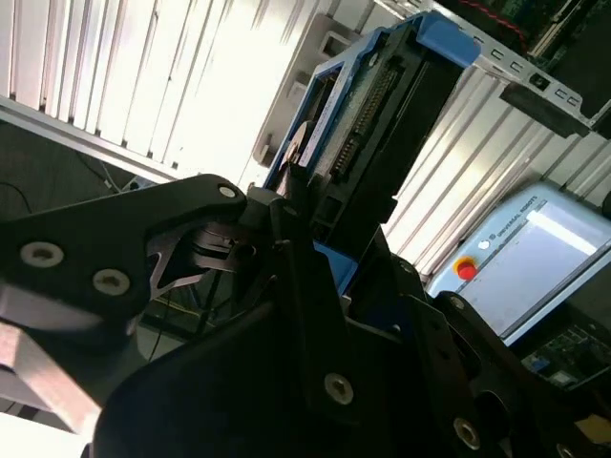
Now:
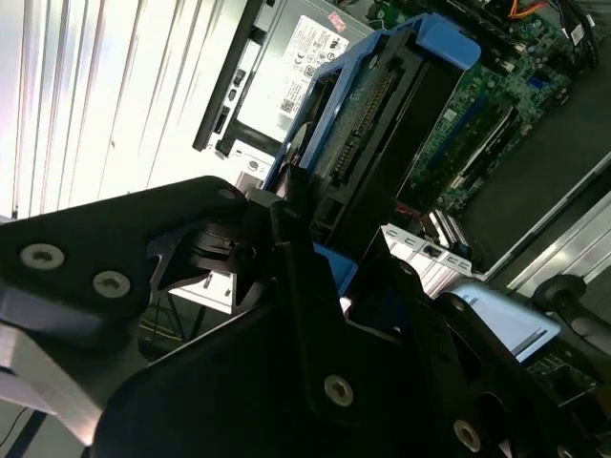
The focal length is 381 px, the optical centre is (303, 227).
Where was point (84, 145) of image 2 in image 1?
[125, 16]
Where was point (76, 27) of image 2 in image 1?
out of view
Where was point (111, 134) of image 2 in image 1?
[156, 1]
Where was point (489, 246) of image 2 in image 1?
[591, 95]
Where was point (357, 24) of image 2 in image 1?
out of view
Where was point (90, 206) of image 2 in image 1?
on the gripper
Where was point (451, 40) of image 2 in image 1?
moved
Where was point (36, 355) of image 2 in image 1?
on the gripper
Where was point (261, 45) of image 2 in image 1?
out of view
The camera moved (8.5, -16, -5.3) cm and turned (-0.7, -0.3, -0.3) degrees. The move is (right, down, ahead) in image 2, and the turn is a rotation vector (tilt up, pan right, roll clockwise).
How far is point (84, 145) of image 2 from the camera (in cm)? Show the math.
Same point in image 1: (125, 16)
Lens distortion: small
With the camera's turn undone = (125, 16) rotated by (0.7, 0.3, 0.3) degrees = (127, 9)
Disparity in y = 9 - 145 = -136 px
Pixels from centre = 9 - 227 = -218 px
Depth = (focal length * move down - pixels from centre * move ahead) / disparity = (381 * (-16) - (-218) * (-5.3)) / (-136) = (-6096 - 1155.4) / (-136) = -7251.4 / (-136) = 53.3 cm
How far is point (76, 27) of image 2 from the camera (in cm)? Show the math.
Same point in image 1: out of view, so can't triangulate
Depth: about 44.6 cm
